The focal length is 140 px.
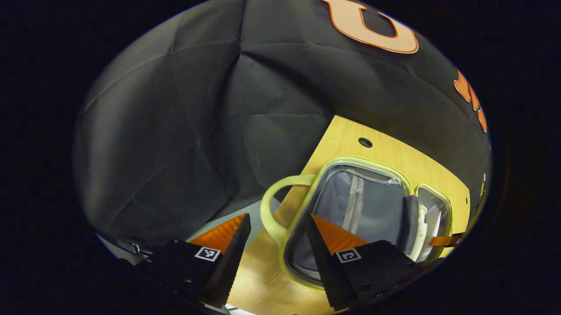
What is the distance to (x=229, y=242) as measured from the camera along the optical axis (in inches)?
3.33

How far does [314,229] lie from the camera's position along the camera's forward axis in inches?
4.53

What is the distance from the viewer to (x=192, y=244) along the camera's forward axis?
0.215ft

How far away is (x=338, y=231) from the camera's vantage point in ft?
0.33

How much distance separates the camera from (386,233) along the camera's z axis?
6.79 inches

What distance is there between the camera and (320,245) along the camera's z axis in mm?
87

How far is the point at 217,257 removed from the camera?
5.8 cm

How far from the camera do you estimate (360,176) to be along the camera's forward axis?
257mm
